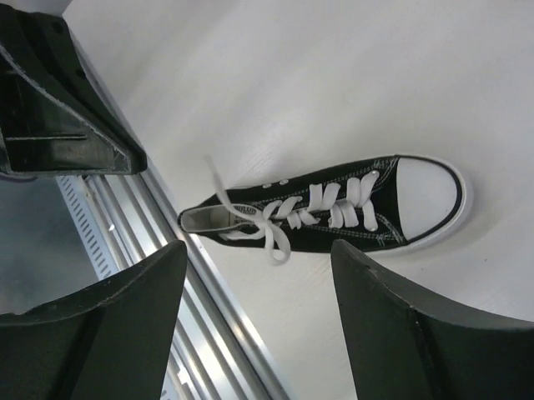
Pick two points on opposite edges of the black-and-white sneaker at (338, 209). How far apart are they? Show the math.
Real size ≈ 25.8 cm
Endpoints: (178, 222), (471, 199)
Size in the image = √((471 - 178)² + (222 - 199)²) = 294 px
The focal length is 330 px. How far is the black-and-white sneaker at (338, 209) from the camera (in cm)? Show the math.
Distance = focal length × real size / size in the image = 330 × 25.8 / 294 = 29.0 cm
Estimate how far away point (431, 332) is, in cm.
6.2
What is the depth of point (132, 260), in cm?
44.2
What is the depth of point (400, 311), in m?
0.076
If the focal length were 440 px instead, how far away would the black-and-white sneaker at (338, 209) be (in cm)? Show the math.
Distance = focal length × real size / size in the image = 440 × 25.8 / 294 = 38.6 cm
